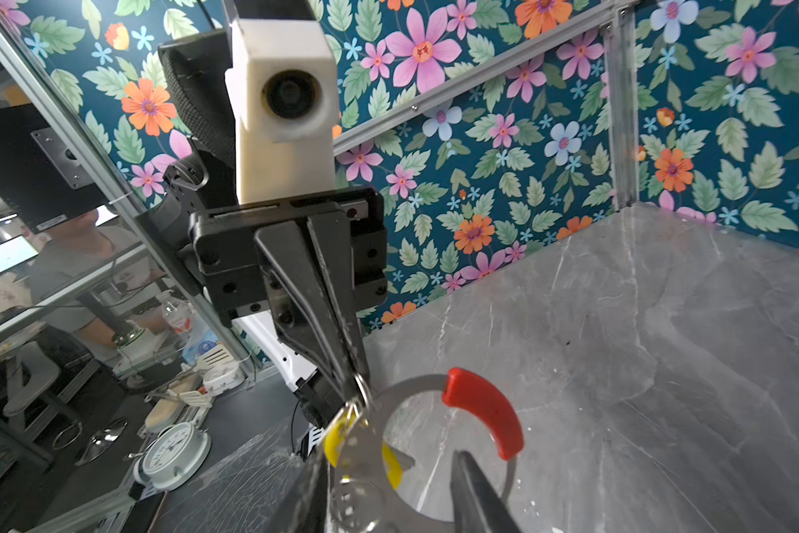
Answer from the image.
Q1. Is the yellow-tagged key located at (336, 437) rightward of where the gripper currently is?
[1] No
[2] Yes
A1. 1

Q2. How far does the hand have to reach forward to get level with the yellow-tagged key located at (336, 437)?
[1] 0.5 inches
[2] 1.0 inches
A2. 2

